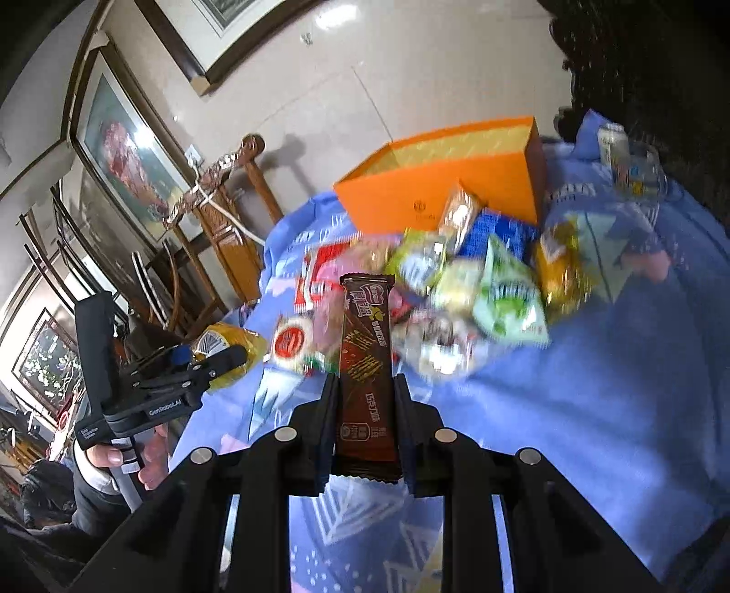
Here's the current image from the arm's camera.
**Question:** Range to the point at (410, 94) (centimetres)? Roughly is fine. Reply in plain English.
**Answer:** The point at (410, 94) appears at a camera distance of 49 cm.

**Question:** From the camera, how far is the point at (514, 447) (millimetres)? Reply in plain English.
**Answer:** The point at (514, 447) has a depth from the camera of 176 mm.

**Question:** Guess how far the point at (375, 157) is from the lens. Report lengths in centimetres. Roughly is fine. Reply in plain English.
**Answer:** The distance between the lens and the point at (375, 157) is 53 cm.

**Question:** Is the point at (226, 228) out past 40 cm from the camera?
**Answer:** Yes.

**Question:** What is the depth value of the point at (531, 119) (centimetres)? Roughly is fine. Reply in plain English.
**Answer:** The point at (531, 119) has a depth from the camera of 34 cm.

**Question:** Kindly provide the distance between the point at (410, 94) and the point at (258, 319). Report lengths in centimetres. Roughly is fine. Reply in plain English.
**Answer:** The point at (258, 319) lies at a distance from the point at (410, 94) of about 58 cm.

